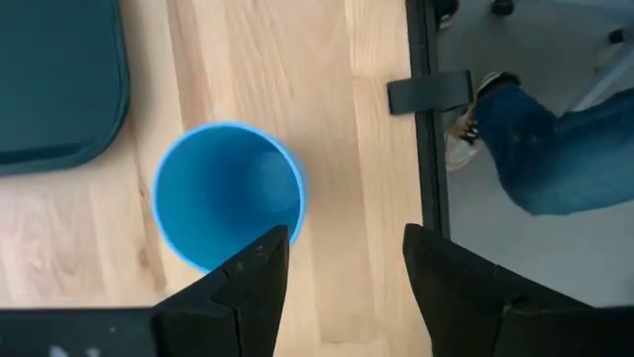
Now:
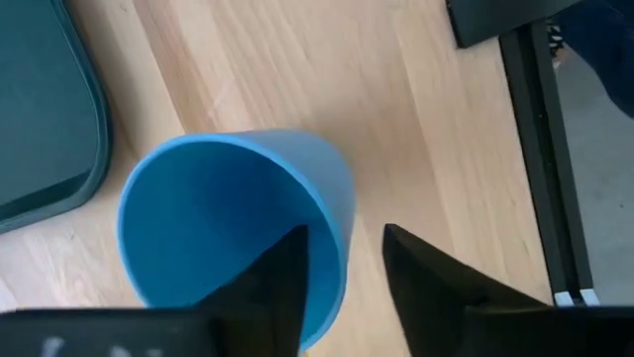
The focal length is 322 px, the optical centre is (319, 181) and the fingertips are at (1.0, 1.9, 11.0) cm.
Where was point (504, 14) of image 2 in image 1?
[420, 99]
